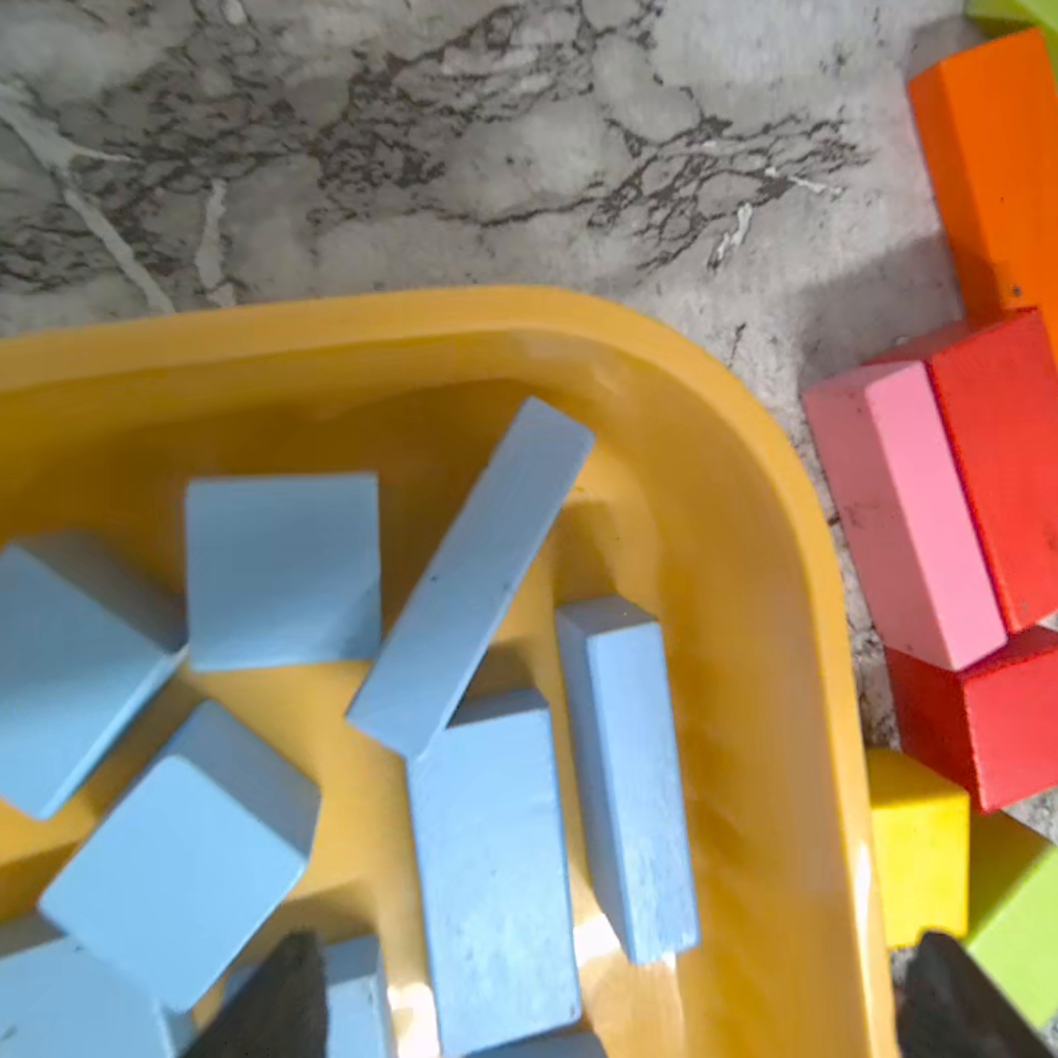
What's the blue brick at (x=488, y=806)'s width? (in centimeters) Maybe 2.8 centimeters.
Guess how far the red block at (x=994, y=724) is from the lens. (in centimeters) 18.5 centimeters.
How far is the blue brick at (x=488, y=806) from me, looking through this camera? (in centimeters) Estimated at 16.8 centimeters.
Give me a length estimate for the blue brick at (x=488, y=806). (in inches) Probably 2.4 inches.
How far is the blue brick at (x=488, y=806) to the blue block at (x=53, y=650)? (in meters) 0.078 meters or so.
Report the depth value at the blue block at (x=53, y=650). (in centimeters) 13.5 centimeters, roughly.
